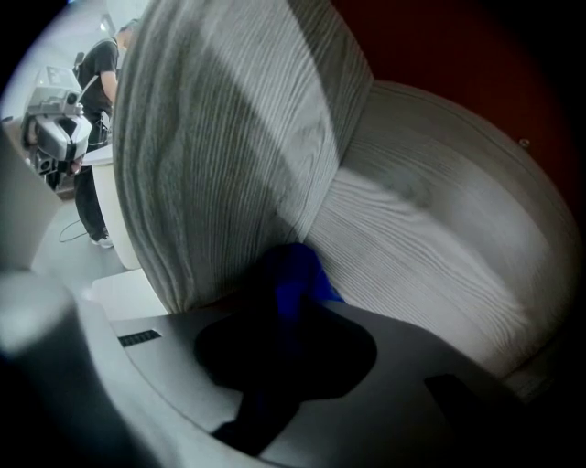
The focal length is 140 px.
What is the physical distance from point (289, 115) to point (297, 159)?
0.99 inches

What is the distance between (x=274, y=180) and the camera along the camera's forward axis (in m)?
0.074

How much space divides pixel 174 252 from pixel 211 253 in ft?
0.067

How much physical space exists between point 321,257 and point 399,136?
0.126 m

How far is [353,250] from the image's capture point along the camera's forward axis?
0.381 feet

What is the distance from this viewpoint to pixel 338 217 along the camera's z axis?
122mm

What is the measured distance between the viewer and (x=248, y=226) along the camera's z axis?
8.1 cm

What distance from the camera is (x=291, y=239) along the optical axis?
0.130 metres

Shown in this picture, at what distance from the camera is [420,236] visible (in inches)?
3.09

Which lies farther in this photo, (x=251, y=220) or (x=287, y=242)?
(x=287, y=242)

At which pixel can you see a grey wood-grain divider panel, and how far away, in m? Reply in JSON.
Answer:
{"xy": [219, 156], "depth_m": 0.047}

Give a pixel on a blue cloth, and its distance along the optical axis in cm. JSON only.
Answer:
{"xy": [298, 275], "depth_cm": 10.2}

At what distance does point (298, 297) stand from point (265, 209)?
0.221 ft

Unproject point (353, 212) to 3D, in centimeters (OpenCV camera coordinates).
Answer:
(5.2, -1.6, 11.1)

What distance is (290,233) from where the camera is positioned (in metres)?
0.121

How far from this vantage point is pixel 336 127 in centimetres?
7.9

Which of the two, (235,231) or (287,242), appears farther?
(287,242)

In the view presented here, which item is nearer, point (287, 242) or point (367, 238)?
point (367, 238)

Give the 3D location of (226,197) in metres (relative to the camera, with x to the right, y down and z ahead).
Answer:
(-0.031, -0.016, 0.060)
